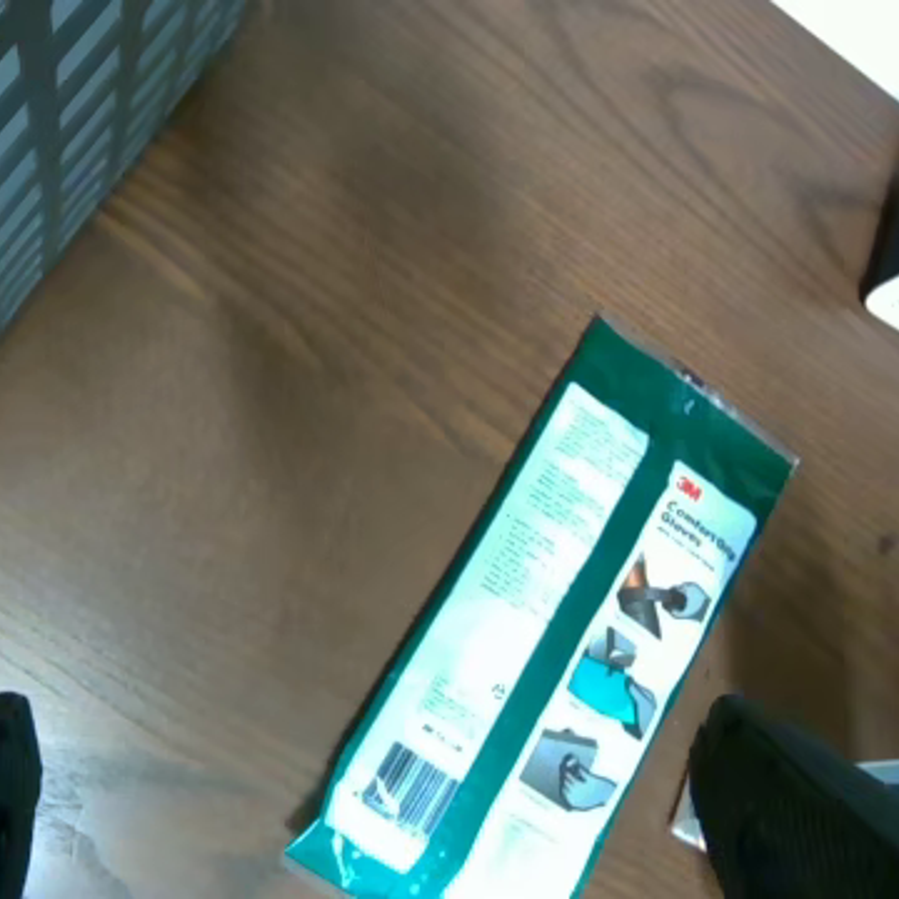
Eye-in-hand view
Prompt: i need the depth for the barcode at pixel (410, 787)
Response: 360 millimeters

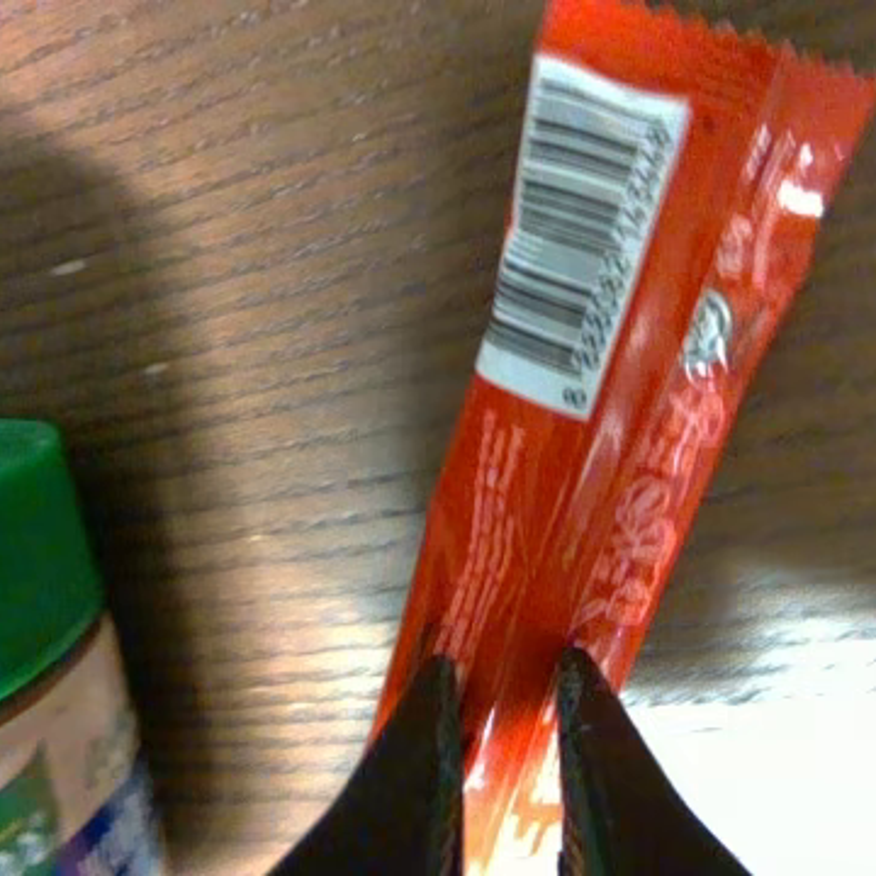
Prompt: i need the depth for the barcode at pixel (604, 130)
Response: 79 millimeters

